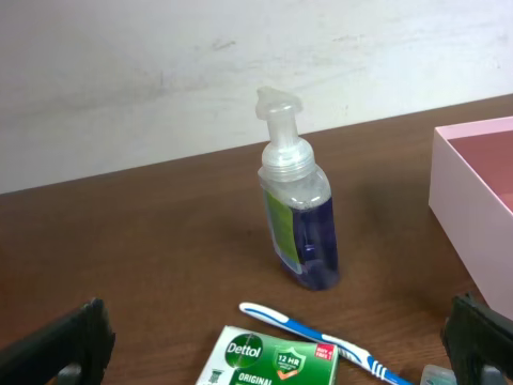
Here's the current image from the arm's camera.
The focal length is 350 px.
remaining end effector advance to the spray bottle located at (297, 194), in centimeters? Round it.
17

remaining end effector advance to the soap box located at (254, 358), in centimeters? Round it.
9

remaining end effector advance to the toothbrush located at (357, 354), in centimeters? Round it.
10

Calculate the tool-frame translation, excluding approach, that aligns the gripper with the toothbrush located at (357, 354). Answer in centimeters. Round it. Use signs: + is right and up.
+5, -14

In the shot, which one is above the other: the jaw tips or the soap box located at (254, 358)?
The jaw tips

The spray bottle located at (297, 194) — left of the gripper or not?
No

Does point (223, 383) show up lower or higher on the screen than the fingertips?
Lower

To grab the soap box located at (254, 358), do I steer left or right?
left

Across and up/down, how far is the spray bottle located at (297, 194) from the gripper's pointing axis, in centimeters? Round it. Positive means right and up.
+1, -4

